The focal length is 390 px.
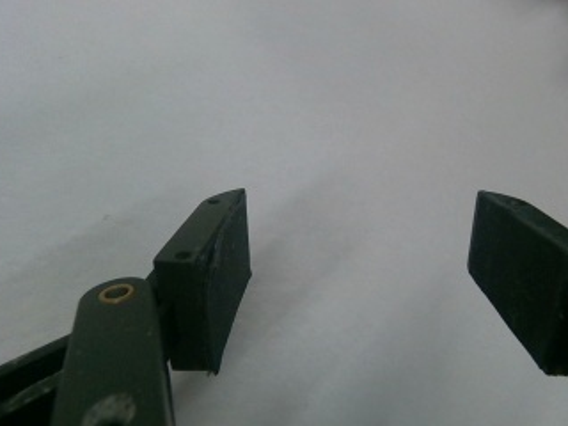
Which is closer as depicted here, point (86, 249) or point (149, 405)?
point (149, 405)

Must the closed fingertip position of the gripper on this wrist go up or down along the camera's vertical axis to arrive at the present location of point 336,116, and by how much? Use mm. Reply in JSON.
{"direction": "up", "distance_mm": 46}

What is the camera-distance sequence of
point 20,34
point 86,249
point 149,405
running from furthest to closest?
point 20,34, point 86,249, point 149,405

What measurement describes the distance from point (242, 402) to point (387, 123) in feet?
0.443

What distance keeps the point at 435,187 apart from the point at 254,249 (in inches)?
3.60

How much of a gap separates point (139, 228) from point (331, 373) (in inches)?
3.13

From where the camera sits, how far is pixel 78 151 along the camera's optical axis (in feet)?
0.448

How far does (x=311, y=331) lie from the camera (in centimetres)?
13.1

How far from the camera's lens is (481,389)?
13.8 centimetres

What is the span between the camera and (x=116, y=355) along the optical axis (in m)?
0.054

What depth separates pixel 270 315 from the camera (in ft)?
0.427

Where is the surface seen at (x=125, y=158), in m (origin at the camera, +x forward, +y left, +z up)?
(0.140, 0.055, 0.019)

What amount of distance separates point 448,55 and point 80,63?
19.0cm

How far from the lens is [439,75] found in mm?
209

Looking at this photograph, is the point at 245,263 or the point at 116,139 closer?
the point at 245,263

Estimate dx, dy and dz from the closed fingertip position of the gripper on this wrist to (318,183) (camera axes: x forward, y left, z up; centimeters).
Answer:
(4.7, 0.6, 1.4)

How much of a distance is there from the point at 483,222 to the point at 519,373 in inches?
3.50

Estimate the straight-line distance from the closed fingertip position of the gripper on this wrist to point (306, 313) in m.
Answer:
0.042

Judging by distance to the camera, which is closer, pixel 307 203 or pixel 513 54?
pixel 307 203

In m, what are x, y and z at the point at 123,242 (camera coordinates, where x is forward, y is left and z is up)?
(0.128, 0.051, -0.009)

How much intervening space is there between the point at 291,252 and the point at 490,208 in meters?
0.071

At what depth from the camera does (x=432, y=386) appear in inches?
5.26

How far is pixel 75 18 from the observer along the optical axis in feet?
0.520

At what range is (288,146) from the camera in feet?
0.527

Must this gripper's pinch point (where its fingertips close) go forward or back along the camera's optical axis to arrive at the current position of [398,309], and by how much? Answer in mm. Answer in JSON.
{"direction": "forward", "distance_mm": 33}

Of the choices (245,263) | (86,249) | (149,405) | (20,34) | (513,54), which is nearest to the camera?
(149,405)

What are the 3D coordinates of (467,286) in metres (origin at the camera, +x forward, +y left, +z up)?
(0.155, -0.077, -0.031)
